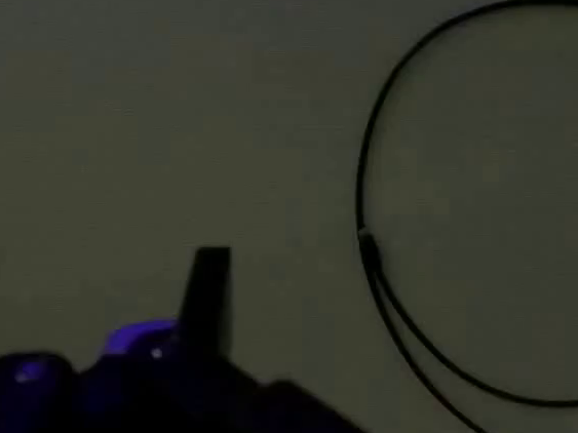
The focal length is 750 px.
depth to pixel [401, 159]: 42 centimetres
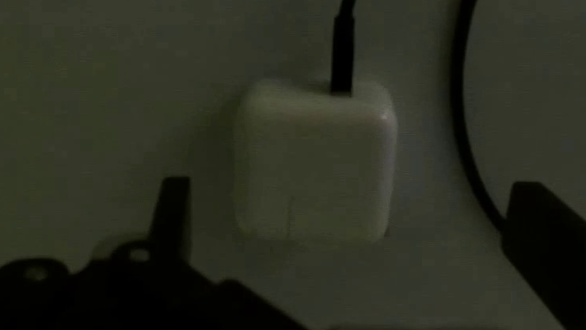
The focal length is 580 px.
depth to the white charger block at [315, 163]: 16 centimetres
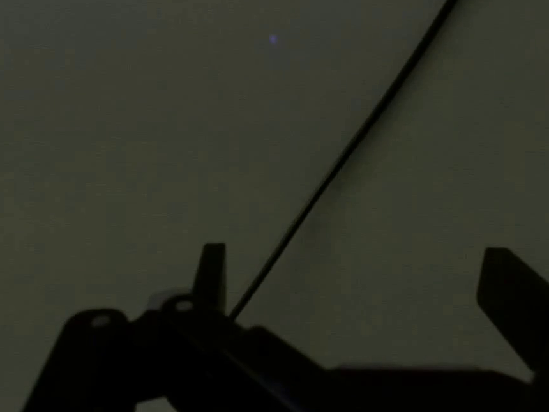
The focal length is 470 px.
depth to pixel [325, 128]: 21 centimetres
